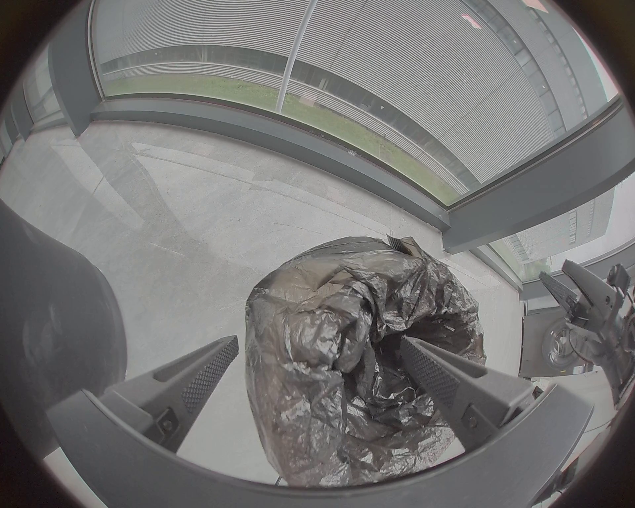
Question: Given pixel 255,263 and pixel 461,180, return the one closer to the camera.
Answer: Pixel 255,263

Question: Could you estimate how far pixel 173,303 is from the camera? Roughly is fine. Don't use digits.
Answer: Twenty-four centimetres

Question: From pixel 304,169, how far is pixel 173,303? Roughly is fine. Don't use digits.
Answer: Forty-one centimetres

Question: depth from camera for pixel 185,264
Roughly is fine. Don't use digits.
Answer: Twenty-six centimetres

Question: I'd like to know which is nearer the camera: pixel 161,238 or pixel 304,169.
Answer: Pixel 161,238

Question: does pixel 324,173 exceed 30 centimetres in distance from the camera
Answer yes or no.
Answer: Yes

